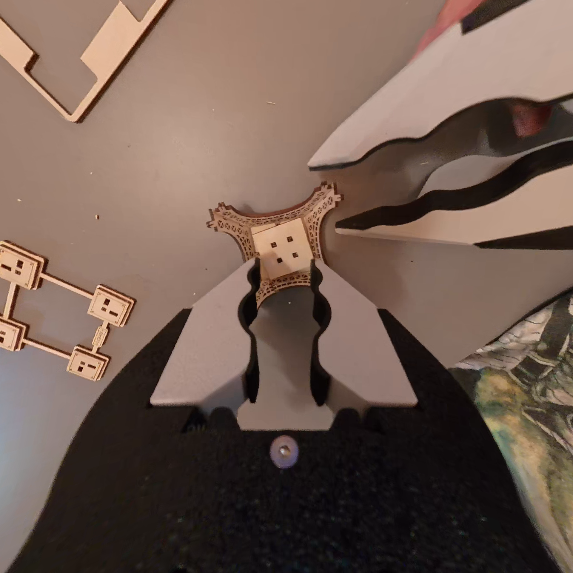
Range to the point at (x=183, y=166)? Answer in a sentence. The estimated depth of the point at (x=183, y=166) from the camera is 14.4 centimetres.
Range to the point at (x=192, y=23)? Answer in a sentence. The estimated depth of the point at (x=192, y=23) from the camera is 12.0 centimetres.
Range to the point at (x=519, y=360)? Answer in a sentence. The estimated depth of the point at (x=519, y=360) from the camera is 19.0 centimetres.
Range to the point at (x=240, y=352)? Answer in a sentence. The estimated depth of the point at (x=240, y=352) from the camera is 7.7 centimetres.
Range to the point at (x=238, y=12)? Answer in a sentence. The estimated depth of the point at (x=238, y=12) from the camera is 11.9 centimetres.
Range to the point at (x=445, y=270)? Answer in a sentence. The estimated depth of the point at (x=445, y=270) from the camera is 17.8 centimetres.
